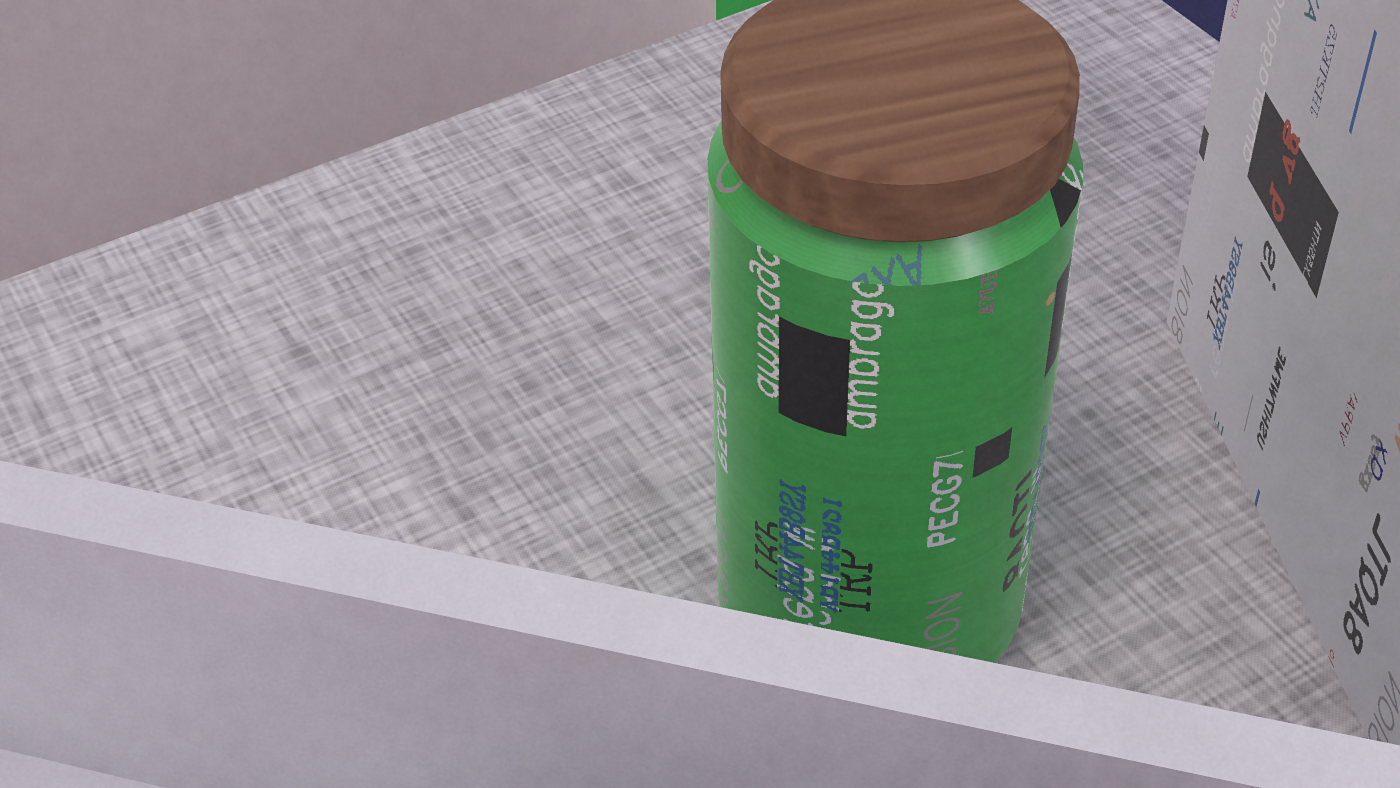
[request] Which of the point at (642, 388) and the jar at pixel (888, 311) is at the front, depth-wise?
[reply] jar at pixel (888, 311)
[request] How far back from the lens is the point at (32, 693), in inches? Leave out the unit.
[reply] 14.8
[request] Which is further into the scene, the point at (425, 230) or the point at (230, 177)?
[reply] point at (230, 177)
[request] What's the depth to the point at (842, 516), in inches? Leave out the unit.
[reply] 14.0
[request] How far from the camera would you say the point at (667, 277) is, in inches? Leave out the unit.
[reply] 19.4
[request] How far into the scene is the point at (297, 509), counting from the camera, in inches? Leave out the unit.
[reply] 17.4
